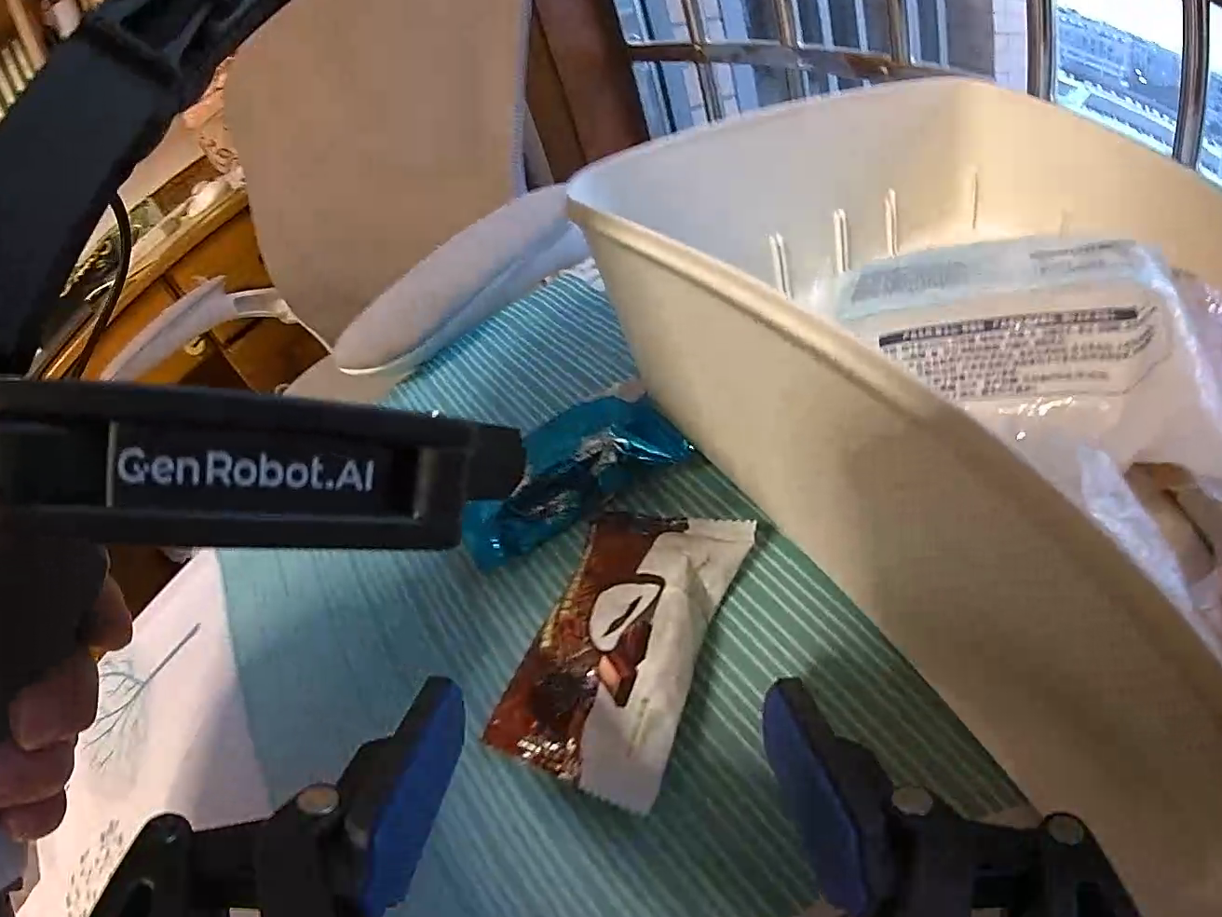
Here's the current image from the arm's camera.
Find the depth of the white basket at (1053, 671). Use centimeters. The camera is separated from the white basket at (1053, 671) by 7 cm.
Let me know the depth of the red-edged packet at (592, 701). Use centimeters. In camera coordinates, the red-edged packet at (592, 701) has a depth of 14 cm.
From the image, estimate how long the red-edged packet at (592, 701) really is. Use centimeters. Along its longest axis, the red-edged packet at (592, 701) measures 8 cm.
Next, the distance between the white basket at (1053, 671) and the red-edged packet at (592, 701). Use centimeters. A string stretched from the white basket at (1053, 671) to the red-edged packet at (592, 701) would measure 11 cm.
